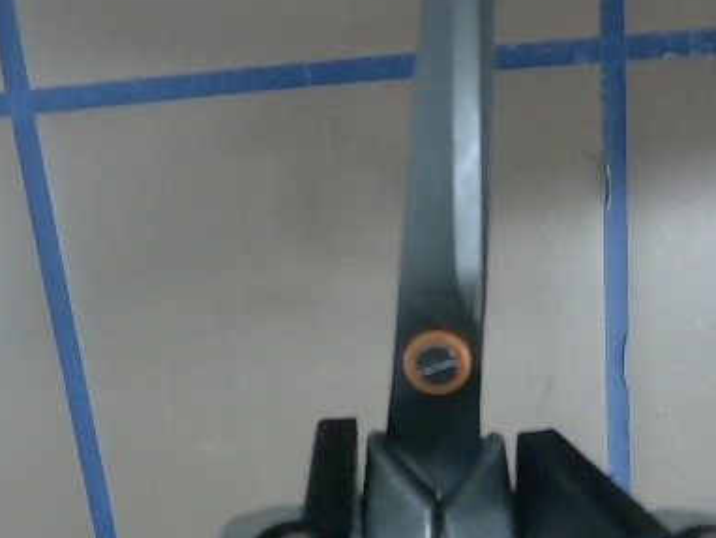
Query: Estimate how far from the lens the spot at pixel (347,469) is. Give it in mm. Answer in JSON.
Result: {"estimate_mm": 134}
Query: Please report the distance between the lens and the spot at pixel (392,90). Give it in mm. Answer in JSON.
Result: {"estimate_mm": 326}
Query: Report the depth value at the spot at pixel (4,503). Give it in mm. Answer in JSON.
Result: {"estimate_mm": 373}
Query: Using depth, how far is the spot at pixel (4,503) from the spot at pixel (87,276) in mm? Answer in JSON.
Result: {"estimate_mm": 108}
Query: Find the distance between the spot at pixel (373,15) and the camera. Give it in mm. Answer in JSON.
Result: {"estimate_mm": 318}
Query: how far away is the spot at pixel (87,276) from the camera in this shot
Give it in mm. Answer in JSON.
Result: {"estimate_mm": 346}
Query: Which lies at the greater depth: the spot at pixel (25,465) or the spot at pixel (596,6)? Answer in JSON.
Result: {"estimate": "spot at pixel (25,465)"}
